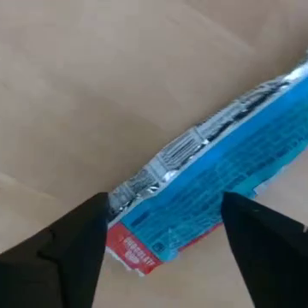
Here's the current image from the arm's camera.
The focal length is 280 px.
Is it a move to the right to line the TCP up with the blue granola bar @ [267, 140]?
yes
Vertical offset of the blue granola bar @ [267, 140] w.r.t. gripper axis, gripper frame. I need it in cm. Positive means down.
-2.5
